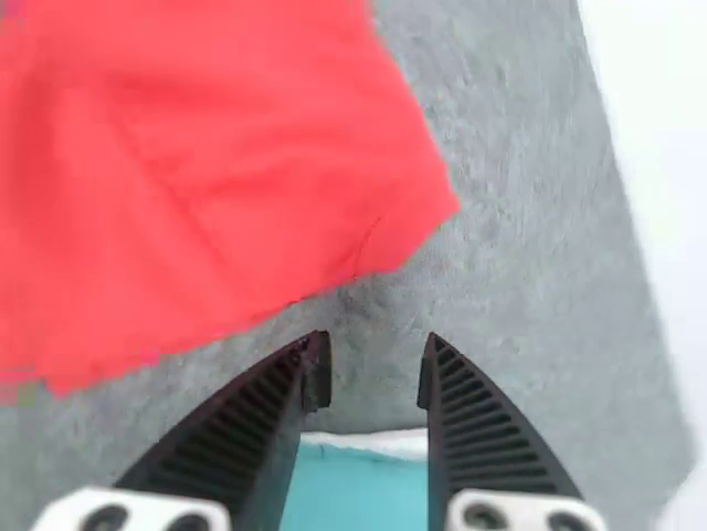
Is pixel 194,479 more than 6.3 cm from where the picture was taken? Answer yes or no. Yes.
does pixel 491,302 sit closer to the lens than pixel 84,430 does
Answer yes or no. No.
Find the distance between pixel 206,164 and pixel 491,302. Reply in plain English. Approximately 20.7 cm.
Next: pixel 103,415 or pixel 623,456, which is closer to the camera? Reply in plain English. The closer one is pixel 103,415.
Can you tell how far pixel 206,449 is from the camera? Reply in plain English. Its depth is about 8.8 cm.
Using depth, how far is pixel 623,456 from pixel 84,430? Reply in plain English. Roughly 43.2 cm in a straight line.
